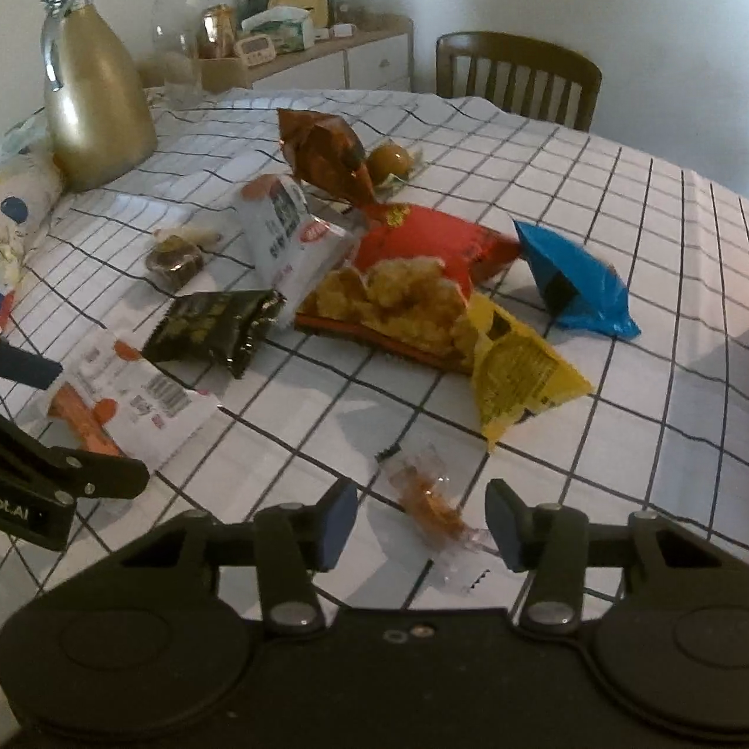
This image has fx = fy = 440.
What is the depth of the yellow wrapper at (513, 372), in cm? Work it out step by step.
True size ≈ 5.6 cm
Edges: (470, 298), (538, 413)
Apparent size = √((538 − 470)² + (413 − 298)²) = 134 px
Depth = focal length × true size ÷ apparent size = 440 × 5.6 ÷ 134 = 18.4 cm
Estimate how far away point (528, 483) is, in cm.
18.6
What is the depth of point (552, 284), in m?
0.208
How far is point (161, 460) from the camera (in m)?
0.184
